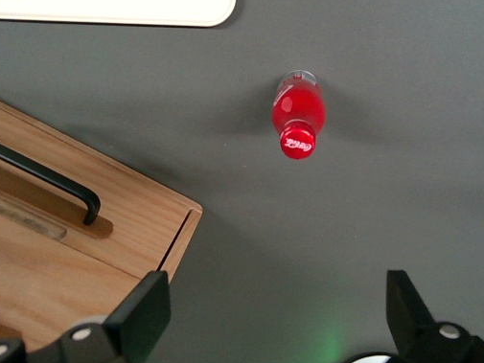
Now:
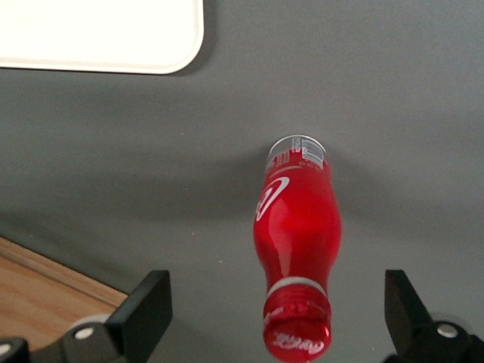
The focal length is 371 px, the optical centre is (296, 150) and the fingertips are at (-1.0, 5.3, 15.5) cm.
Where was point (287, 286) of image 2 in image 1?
[291, 122]
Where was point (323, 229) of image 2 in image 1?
[312, 105]
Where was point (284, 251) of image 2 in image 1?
[289, 111]
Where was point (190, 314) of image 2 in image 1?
[221, 207]
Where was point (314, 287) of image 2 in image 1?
[308, 124]
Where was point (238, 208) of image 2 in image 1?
[258, 125]
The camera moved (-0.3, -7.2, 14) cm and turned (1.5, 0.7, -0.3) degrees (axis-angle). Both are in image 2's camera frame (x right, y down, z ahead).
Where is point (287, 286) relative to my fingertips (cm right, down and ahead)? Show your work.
Match in image 1: (291, 122)
Lens distortion: small
Corrected for the turn = (291, 122) rotated by (-1.5, -0.7, 0.3) degrees = (287, 132)
Disparity in y = 132 - 286 = -154 px
Pixels from centre = 132 - 150 = -18 px
Depth = (focal length * move down - pixels from centre * move ahead) / disparity = (371 * (-7.2) - (-18) * 14) / (-154) = (-2671.2 - (-252)) / (-154) = -2419.2 / (-154) = 15.7 cm
Right of the camera = (x - centre x) * depth / focal length = (287 - 296) * 15.7 / 371 = -0.4 cm
Down from the camera = (y - centre y) * depth / focal length = (286 - 150) * 15.7 / 371 = 5.8 cm
Offset = (right, down, depth) - fingertips = (-0.4, 5.8, 15.7) - (-1.0, 5.3, 15.5) = (0.6, 0.5, 0.2) cm
Between the fingers? yes
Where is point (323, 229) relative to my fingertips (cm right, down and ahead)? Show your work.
Match in image 1: (312, 105)
Lens distortion: small
Corrected for the turn = (312, 105) rotated by (-1.5, -0.7, 0.3) degrees = (308, 115)
Disparity in y = 115 - 229 = -114 px
Pixels from centre = 115 - 150 = -35 px
Depth = (focal length * move down - pixels from centre * move ahead) / disparity = (371 * (-7.2) - (-35) * 14) / (-114) = (-2671.2 - (-490)) / (-114) = -2181.2 / (-114) = 19.1 cm
Right of the camera = (x - centre x) * depth / focal length = (323 - 296) * 19.1 / 371 = 1.4 cm
Down from the camera = (y - centre y) * depth / focal length = (229 - 150) * 19.1 / 371 = 4.1 cm
Offset = (right, down, depth) - fingertips = (1.4, 4.1, 19.1) - (-1.0, 5.3, 15.5) = (2.4, -1.2, 3.6) cm
Between the fingers? no
